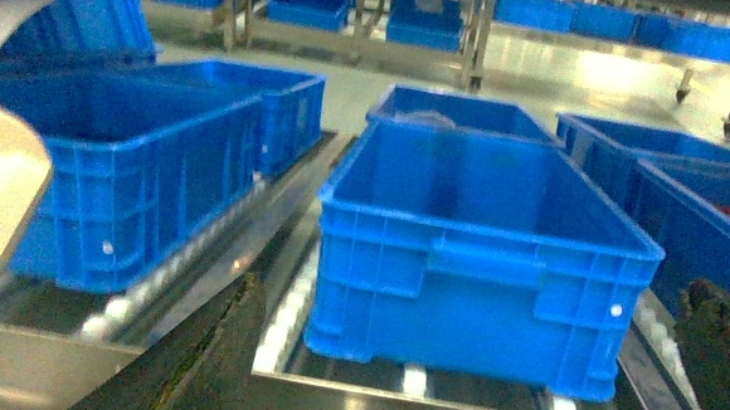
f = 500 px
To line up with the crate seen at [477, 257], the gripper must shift right.
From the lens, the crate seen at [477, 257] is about 422 mm away.
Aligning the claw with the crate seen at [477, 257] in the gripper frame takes 45 mm to the right and 198 mm down.
